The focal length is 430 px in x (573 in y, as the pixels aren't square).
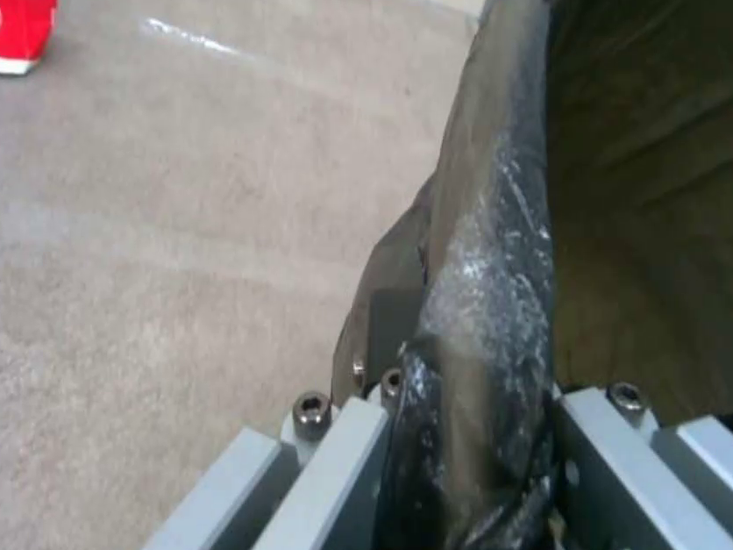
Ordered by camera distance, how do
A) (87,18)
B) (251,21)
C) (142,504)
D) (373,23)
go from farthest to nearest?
(373,23)
(251,21)
(87,18)
(142,504)

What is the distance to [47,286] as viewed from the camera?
1.548 feet

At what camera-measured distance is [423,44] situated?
1.10 meters

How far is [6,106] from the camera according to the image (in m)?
0.59

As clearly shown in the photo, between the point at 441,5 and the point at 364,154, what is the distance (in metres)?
0.67

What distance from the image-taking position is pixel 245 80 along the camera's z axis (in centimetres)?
79.2

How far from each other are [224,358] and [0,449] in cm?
20.0

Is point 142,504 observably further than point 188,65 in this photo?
No

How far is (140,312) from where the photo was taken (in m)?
0.49

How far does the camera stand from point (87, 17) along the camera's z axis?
2.475 ft

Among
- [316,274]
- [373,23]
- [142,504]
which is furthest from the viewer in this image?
[373,23]

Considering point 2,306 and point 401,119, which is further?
point 401,119

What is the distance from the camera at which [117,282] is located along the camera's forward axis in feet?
1.64

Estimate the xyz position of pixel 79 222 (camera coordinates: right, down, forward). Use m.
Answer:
(-0.349, -0.048, 0.528)

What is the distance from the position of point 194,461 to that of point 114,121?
429 millimetres

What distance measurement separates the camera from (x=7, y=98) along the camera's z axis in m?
0.60

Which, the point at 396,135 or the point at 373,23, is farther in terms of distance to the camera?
the point at 373,23

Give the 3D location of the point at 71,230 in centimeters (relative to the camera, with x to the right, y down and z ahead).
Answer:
(-35.2, -4.0, 51.9)

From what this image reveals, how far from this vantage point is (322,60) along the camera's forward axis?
2.982 feet

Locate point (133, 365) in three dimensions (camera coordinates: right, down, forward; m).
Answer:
(-0.243, 0.071, 0.454)

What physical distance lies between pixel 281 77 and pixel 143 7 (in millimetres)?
276

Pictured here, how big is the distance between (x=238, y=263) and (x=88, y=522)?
10.51 inches

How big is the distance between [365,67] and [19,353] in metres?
0.74
